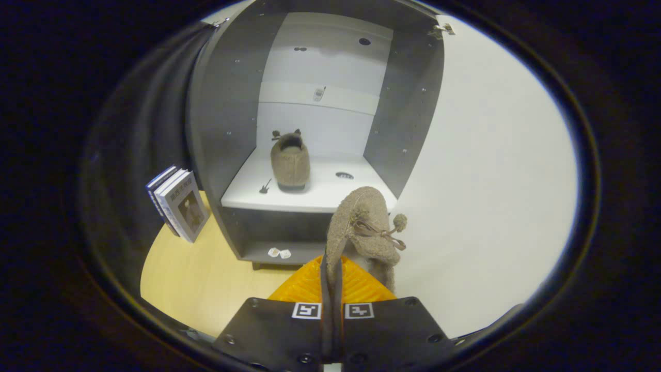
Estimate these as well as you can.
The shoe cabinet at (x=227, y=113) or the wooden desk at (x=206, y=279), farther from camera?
The wooden desk sits farther back.

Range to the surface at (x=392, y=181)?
Close to 35.9 cm.

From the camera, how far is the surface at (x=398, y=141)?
33.9 cm from the camera.

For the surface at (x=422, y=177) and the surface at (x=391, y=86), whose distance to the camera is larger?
That would be the surface at (x=391, y=86).

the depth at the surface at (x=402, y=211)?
31.4 cm or so.

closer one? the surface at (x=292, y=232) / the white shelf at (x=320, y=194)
The white shelf at (x=320, y=194), by the look of it.

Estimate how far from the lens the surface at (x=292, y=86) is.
It's roughly 36.1 cm from the lens.

